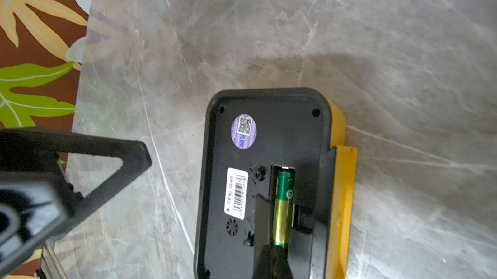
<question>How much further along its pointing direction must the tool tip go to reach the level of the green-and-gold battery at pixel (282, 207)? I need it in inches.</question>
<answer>1.3</answer>
